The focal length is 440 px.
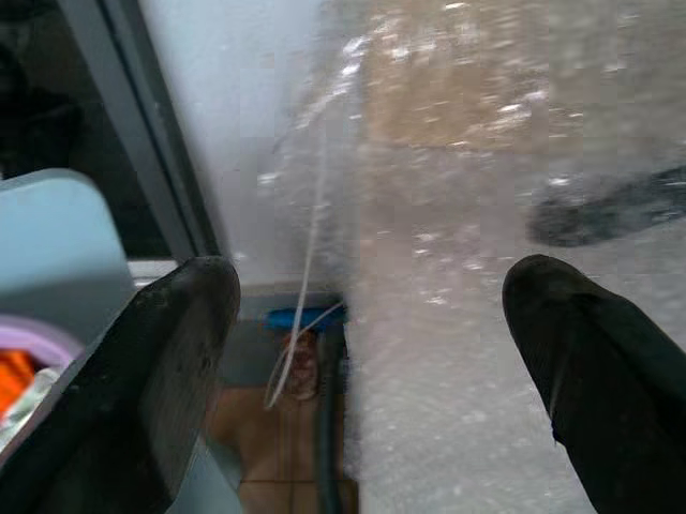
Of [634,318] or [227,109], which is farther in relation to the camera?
[227,109]

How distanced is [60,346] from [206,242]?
558 millimetres

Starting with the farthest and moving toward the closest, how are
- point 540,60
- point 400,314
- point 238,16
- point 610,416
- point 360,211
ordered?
point 238,16
point 400,314
point 360,211
point 540,60
point 610,416

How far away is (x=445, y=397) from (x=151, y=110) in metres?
0.659

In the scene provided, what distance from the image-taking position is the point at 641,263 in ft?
0.460

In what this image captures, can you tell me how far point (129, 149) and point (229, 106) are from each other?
18.4 cm

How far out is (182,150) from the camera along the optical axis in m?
0.749

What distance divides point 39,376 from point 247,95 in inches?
21.07

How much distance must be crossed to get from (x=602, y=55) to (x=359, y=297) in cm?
12.1

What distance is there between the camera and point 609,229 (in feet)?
0.442

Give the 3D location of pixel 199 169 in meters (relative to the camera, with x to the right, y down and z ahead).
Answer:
(-0.268, -0.159, 0.805)

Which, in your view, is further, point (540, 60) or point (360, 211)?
point (360, 211)

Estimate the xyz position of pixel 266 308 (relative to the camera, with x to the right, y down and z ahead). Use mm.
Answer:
(-180, 121, 995)

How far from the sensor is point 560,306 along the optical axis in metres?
0.077

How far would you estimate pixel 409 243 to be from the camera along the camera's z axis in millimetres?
160

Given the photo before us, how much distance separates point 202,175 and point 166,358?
80.2cm

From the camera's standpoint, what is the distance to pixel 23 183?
38.2cm

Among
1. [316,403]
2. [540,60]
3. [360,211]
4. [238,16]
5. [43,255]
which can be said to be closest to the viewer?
[540,60]

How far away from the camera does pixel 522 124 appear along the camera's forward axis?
0.120m

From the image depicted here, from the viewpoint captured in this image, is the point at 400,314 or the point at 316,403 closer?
the point at 400,314

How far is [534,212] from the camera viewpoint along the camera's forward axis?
0.136 meters

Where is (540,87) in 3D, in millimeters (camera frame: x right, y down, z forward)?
(52, -45, 116)

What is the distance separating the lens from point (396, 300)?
0.182m
